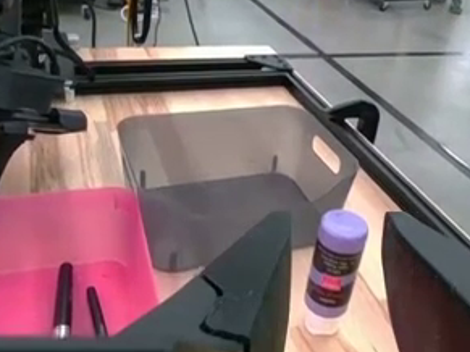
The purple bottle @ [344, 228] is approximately 0.030 m in width.
